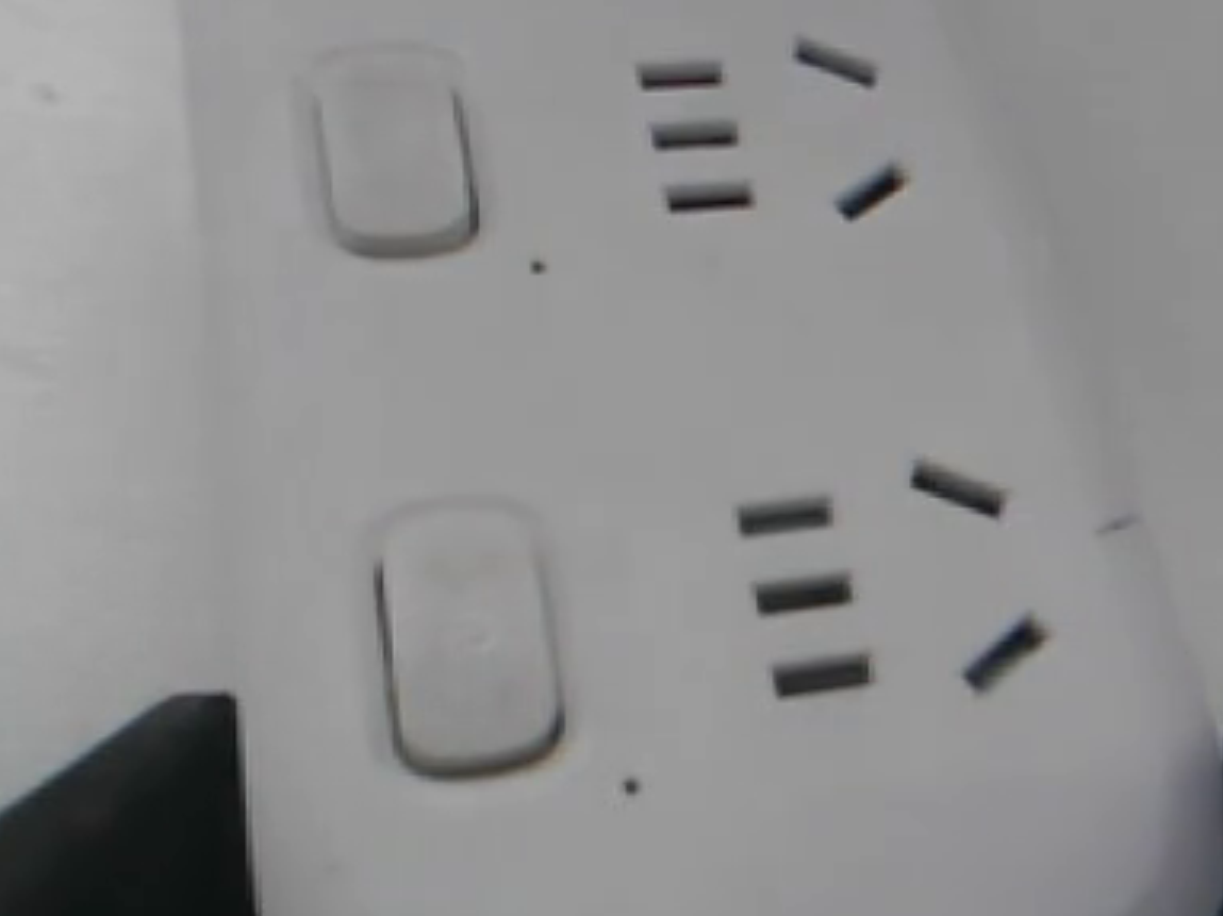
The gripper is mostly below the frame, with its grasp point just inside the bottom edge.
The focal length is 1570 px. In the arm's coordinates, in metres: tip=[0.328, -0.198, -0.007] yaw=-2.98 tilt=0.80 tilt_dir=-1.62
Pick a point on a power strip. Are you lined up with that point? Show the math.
Power strip: pixel (726, 738)
Going straight down, the gripper lands at: (747, 877)
Offset right in the image ≈ -0.004 m
Offset up in the image ≈ 0.007 m
Image right, in the arm's axes = (cos(yaw), sin(yaw)) = (cos(-2.98), sin(-2.98)) = (-0.987, -0.161)
Image up, in the arm's axes = (-sin(yaw), cos(yaw)) = (0.161, -0.987)
Move = offset right * image right + offset up * image up = -0.004 * (-0.987, -0.161) + 0.007 * (0.161, -0.987) = (0.005, -0.006) m
Goal = tip + move = (0.328, -0.198) + (0.005, -0.006) = (0.333, -0.204) m
Distance to move = sqrt(0.005^2 + (-0.006)^2) = 0.008 m
Lined up (within 0.02 m)? 0.008 < 0.02, so yes
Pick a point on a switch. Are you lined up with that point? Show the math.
Switch: pixel (464, 595)
Going straight down, the gripper lands at: (747, 877)
Offset right in the image ≈ -0.023 m
Offset up in the image ≈ 0.017 m
Image right, in the arm's axes = (cos(yaw), sin(yaw)) = (cos(-2.98), sin(-2.98)) = (-0.987, -0.161)
Image up, in the arm's axes = (-sin(yaw), cos(yaw)) = (0.161, -0.987)
Move = offset right * image right + offset up * image up = -0.023 * (-0.987, -0.161) + 0.017 * (0.161, -0.987) = (0.025, -0.013) m
Goal = tip + move = (0.328, -0.198) + (0.025, -0.013) = (0.353, -0.211) m
Distance to move = sqrt(0.025^2 + (-0.013)^2) = 0.028 m
Lined up (within 0.02 m)? 0.028 >= 0.02, so no
